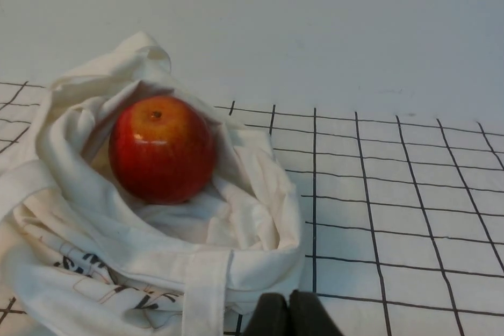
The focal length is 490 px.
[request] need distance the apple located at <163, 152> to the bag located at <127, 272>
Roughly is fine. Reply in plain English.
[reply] From the apple located at <163, 152> to the bag located at <127, 272> it is 110 millimetres.
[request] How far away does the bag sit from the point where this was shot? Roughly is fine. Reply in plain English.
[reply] As far as I can tell, the bag is 283 millimetres from the camera.
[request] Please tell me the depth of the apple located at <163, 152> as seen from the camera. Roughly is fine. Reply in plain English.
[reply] The distance from the camera to the apple located at <163, 152> is 361 millimetres.
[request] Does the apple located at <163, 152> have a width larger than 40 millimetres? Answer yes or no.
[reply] yes
